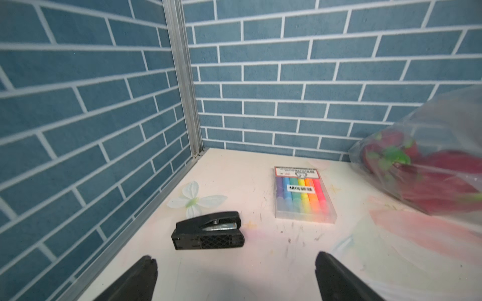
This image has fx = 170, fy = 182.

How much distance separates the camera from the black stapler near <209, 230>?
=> roughly 24.3 cm
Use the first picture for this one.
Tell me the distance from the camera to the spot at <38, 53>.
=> roughly 21.4 cm
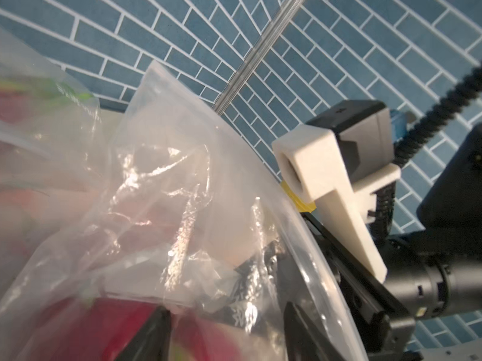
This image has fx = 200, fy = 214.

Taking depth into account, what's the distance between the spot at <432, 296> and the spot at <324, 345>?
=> roughly 11.9 cm
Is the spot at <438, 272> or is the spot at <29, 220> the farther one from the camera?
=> the spot at <29, 220>
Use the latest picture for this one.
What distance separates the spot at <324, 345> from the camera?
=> roughly 6.5 cm
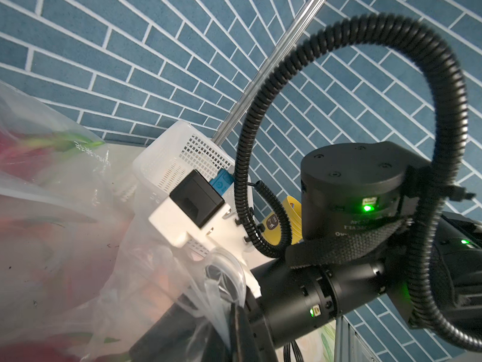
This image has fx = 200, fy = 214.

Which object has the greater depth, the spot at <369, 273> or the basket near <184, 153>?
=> the basket near <184, 153>
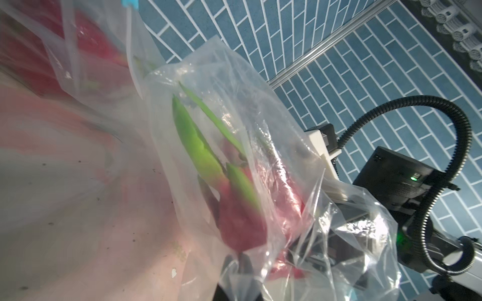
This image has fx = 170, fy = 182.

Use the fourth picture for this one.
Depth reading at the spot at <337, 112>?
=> roughly 67.9 cm
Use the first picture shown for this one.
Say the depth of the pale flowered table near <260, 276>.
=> roughly 21.6 cm
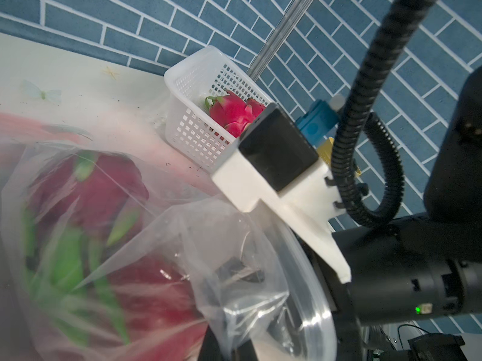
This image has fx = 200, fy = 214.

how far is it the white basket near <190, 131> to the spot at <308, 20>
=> roughly 55.5 cm
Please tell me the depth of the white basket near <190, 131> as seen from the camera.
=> roughly 33.2 cm
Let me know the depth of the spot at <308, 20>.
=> roughly 64.2 cm
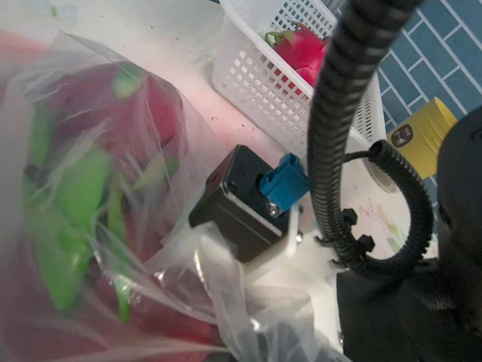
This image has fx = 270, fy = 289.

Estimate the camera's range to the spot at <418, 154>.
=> roughly 44.5 cm
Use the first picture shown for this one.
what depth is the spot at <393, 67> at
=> roughly 34.5 cm
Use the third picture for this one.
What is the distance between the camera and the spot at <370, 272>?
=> roughly 15.1 cm
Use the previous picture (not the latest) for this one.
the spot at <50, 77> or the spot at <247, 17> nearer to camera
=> the spot at <50, 77>
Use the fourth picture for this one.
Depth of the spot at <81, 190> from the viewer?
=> roughly 18.9 cm
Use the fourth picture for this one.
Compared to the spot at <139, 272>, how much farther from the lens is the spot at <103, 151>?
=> roughly 3.4 cm
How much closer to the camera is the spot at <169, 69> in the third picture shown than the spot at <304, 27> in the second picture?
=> 15.8 cm
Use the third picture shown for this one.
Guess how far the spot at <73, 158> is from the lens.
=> roughly 25.3 cm
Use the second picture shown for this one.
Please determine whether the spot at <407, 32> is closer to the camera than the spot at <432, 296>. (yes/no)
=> no
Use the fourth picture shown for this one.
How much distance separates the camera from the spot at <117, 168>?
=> roughly 23.9 cm
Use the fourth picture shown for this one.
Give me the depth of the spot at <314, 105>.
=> roughly 70.9 cm
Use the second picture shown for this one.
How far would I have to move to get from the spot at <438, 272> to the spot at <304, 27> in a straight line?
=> roughly 69.5 cm
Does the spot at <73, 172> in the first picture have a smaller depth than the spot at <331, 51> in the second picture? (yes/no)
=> yes
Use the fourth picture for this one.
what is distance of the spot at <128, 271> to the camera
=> roughly 19.1 cm
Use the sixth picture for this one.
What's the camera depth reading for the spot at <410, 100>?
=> roughly 58.1 cm
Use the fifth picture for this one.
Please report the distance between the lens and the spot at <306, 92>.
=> roughly 67.2 cm
